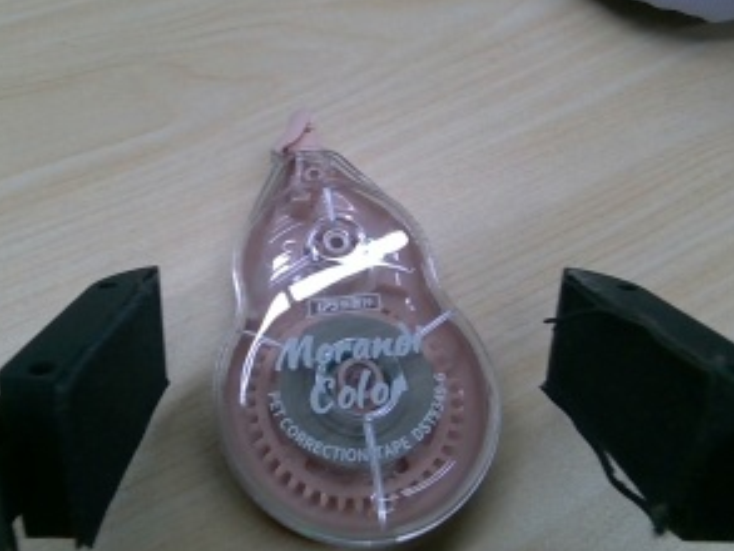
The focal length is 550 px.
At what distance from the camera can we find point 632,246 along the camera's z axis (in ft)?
0.453

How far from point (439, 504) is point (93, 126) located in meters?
0.124

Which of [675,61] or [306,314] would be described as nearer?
[306,314]

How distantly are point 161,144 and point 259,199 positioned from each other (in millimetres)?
35

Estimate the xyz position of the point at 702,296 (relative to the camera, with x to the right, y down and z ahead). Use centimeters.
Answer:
(7.7, 0.5, 13.3)

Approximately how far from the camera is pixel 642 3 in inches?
7.44

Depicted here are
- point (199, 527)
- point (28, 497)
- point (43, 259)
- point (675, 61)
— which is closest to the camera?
point (28, 497)

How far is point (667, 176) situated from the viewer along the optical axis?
151 millimetres

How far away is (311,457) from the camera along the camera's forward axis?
9.4 centimetres

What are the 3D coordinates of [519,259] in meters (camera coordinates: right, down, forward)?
(0.035, -0.004, 0.132)

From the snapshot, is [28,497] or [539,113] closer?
[28,497]

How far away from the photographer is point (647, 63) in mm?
173

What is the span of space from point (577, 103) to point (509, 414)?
3.78 inches

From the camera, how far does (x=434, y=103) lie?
6.11 inches

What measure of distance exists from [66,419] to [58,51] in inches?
5.34

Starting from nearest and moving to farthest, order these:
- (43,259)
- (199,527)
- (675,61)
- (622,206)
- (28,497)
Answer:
(28,497)
(199,527)
(43,259)
(622,206)
(675,61)

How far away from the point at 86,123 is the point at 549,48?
5.44 inches

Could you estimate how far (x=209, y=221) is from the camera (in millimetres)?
128

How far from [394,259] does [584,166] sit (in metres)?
0.068

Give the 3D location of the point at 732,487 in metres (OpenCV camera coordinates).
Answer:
(0.044, 0.026, 0.071)

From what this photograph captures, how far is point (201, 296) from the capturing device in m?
0.118

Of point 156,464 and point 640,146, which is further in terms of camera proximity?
point 640,146

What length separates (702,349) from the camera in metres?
0.071
